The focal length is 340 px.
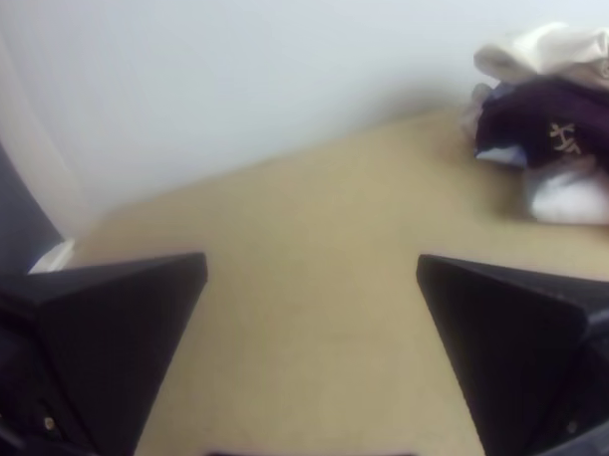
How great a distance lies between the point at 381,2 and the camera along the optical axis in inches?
20.58

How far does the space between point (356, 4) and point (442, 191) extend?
0.419 m

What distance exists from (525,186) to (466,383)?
29.1 centimetres

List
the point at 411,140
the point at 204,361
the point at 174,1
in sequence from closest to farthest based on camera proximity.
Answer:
the point at 204,361, the point at 411,140, the point at 174,1

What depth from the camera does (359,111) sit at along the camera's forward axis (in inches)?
27.00

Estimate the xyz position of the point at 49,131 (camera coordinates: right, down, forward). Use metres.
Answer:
(-0.993, -0.324, 1.014)

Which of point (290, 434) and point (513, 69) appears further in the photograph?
point (513, 69)

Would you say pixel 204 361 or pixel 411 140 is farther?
pixel 411 140

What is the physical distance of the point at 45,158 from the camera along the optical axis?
1.137 meters

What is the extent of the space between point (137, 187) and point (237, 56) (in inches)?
24.00

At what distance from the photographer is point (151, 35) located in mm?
667

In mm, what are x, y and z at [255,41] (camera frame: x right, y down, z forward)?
(-106, -386, 633)

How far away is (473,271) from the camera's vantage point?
7.5 centimetres

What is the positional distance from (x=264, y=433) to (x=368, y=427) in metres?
0.082

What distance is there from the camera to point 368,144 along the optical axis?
533 mm

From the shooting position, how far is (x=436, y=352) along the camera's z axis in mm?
229

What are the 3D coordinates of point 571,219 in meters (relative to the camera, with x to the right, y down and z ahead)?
(0.227, 0.003, 0.228)

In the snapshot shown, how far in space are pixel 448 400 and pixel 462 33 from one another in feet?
2.014

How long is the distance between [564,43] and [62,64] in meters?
1.211

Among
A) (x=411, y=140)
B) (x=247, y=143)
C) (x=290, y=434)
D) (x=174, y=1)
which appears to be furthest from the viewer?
(x=247, y=143)

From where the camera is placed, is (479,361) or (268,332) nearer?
(479,361)

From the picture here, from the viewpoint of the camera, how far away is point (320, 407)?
0.774ft

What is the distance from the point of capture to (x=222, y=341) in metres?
0.337
